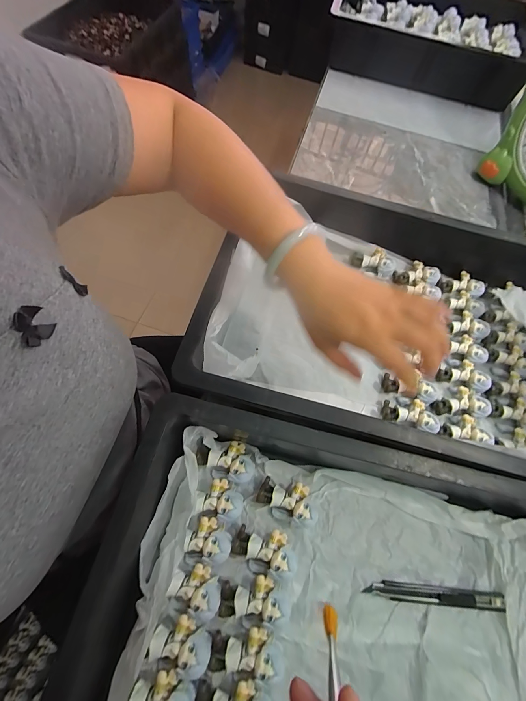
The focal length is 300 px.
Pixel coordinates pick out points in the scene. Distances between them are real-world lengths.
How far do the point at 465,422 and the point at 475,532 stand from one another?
0.373 ft

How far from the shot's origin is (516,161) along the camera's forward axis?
20.14 inches

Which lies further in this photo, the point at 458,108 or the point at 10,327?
the point at 458,108

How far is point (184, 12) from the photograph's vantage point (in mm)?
1578

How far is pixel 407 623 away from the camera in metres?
0.28

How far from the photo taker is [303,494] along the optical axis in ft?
1.00

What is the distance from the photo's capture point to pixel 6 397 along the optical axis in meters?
0.17

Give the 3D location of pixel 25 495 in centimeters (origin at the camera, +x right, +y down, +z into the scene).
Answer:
(-15.0, 9.2, 18.7)

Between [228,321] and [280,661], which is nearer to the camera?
[280,661]

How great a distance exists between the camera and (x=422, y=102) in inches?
25.31

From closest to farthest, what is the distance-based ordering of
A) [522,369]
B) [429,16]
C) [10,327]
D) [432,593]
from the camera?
[10,327], [432,593], [522,369], [429,16]

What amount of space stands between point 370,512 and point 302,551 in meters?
0.08

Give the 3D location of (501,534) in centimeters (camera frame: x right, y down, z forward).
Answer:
(24.2, 18.7, 30.0)

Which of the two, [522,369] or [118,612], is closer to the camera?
[118,612]

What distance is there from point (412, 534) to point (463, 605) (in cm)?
7.0

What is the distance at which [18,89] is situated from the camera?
0.17 metres

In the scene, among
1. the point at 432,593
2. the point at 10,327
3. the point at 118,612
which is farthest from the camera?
the point at 432,593

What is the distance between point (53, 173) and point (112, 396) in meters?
0.16

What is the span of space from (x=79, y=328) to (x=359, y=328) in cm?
20.5

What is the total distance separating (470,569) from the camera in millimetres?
303

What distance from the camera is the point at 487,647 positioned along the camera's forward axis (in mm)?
277

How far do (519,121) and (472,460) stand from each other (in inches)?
22.76

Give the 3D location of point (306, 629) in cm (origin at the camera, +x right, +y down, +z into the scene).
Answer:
(4.0, 25.8, 27.3)
